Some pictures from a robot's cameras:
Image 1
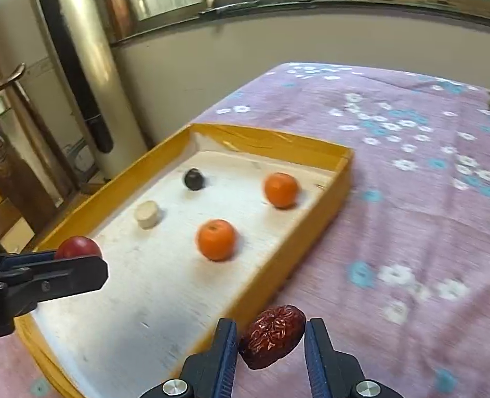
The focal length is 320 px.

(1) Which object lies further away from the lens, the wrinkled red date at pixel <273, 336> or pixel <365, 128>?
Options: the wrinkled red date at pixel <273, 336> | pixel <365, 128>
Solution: pixel <365, 128>
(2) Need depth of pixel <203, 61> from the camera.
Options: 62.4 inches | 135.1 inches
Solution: 62.4 inches
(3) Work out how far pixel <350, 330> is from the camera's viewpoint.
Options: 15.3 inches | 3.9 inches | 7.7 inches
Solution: 7.7 inches
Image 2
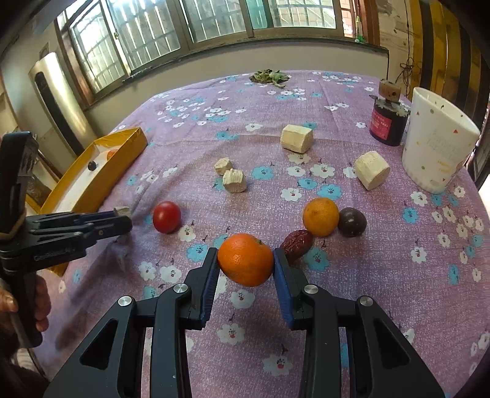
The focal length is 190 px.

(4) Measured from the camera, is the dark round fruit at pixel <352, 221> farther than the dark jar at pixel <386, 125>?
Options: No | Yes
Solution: No
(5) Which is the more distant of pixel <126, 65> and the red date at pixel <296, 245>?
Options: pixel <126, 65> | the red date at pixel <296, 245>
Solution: pixel <126, 65>
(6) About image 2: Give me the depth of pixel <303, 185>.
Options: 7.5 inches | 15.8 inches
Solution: 7.5 inches
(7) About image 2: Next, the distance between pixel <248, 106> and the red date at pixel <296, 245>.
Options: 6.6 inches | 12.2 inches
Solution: 12.2 inches
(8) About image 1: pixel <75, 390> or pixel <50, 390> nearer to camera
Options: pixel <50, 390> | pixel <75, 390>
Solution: pixel <75, 390>
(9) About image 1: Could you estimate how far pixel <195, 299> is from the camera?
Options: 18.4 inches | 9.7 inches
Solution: 9.7 inches
